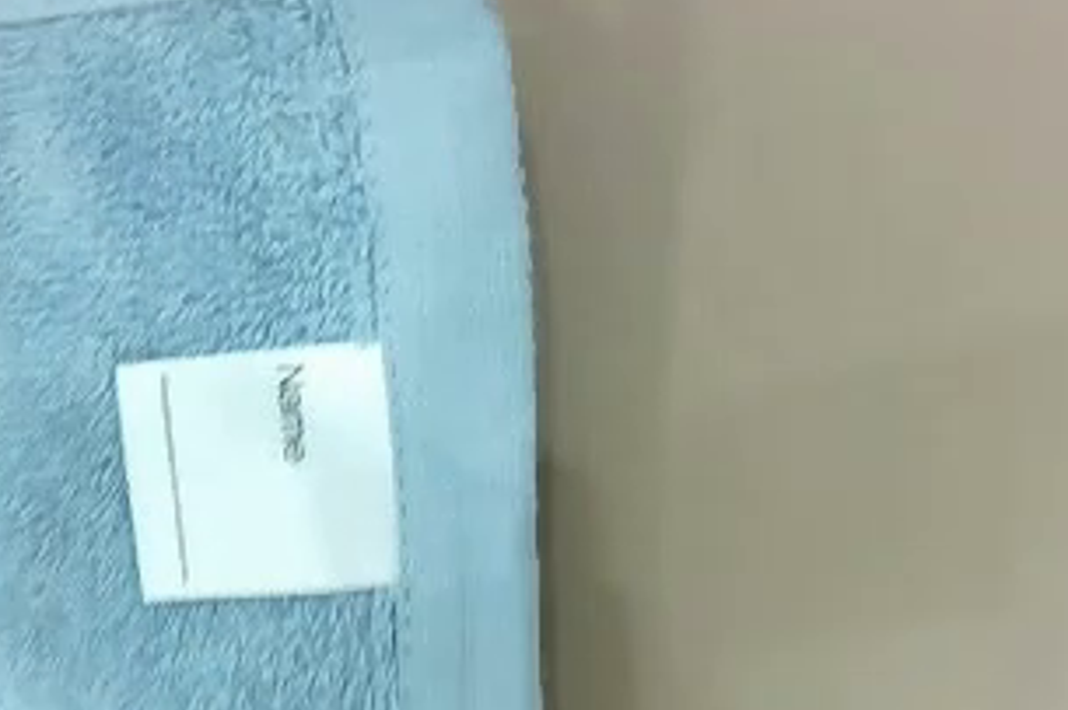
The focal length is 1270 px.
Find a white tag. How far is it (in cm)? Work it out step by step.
Location: (257, 477)
Opposite edges: (128, 487), (393, 464)
Apparent size = √((393 - 128)² + (487 - 464)²) = 266 px
Physical size ≈ 3.5 cm
Distance from the camera = focal length · physical size / apparent size = 1270 · 3.5 / 266 = 16.7 cm
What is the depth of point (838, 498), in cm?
16.6
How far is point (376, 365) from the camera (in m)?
0.163
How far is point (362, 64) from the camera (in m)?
0.153
